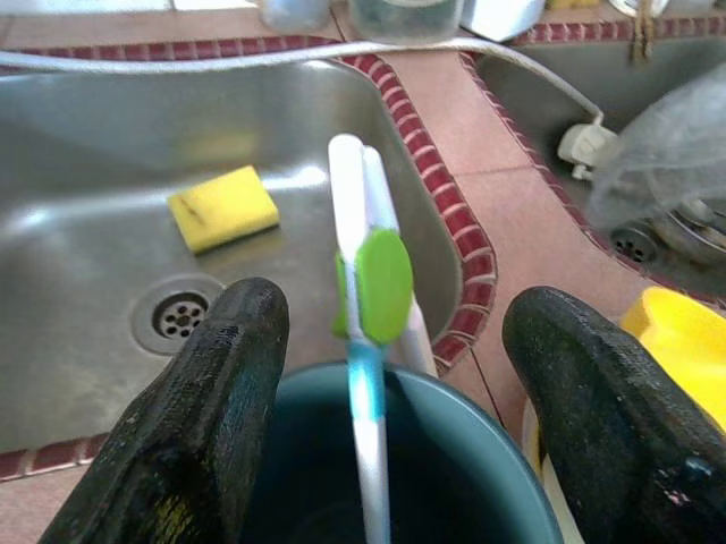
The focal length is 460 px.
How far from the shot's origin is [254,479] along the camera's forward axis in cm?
7.8

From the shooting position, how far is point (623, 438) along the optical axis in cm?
6.4

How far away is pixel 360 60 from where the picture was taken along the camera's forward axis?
1.311 feet

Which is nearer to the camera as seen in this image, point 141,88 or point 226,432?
point 226,432

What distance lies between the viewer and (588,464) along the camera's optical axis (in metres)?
0.071

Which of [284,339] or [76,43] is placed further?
[76,43]

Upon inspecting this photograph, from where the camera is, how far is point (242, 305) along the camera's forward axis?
8.7 centimetres

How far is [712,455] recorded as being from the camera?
5.5 centimetres

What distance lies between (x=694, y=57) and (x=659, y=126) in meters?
0.103

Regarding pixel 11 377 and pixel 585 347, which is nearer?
pixel 585 347

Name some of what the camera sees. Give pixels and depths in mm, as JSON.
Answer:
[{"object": "yellow sponge", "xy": [222, 206], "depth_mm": 453}]

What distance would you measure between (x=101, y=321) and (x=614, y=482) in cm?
43.6

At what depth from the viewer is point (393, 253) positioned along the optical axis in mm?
123

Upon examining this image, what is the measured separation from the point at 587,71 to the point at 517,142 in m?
0.240

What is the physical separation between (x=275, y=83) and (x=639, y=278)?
1.090ft

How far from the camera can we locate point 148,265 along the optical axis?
442 mm

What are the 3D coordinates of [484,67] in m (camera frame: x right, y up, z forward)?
(0.117, 0.197, 0.440)

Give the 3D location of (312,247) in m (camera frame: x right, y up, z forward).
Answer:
(-0.052, 0.023, 0.464)
